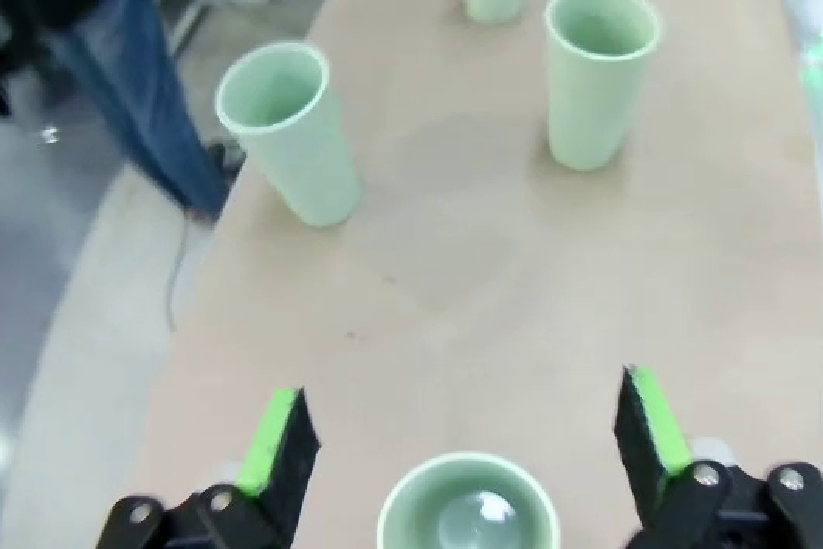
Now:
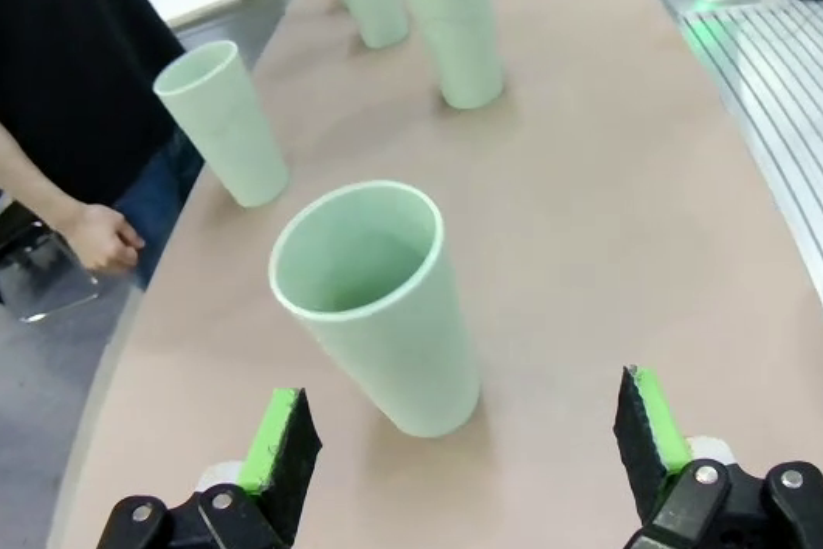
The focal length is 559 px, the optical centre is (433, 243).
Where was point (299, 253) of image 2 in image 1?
[398, 495]
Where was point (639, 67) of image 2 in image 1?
[762, 173]
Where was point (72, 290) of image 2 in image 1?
[85, 110]
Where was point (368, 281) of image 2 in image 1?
[450, 479]
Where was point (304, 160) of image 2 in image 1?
[377, 173]
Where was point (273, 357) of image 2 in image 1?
[323, 436]
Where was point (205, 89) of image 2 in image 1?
[282, 132]
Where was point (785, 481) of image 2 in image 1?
on the gripper
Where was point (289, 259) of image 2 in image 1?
[388, 508]
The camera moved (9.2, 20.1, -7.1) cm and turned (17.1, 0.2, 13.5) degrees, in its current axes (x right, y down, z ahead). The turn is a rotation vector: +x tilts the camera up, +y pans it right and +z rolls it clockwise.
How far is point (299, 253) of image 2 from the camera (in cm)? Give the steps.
In image 1: (398, 495)
Lens distortion: too large to triangulate
Depth ≈ 29.3 cm
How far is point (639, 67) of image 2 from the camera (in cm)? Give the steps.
In image 1: (762, 173)
Lens distortion: too large to triangulate
Depth ≈ 58.2 cm
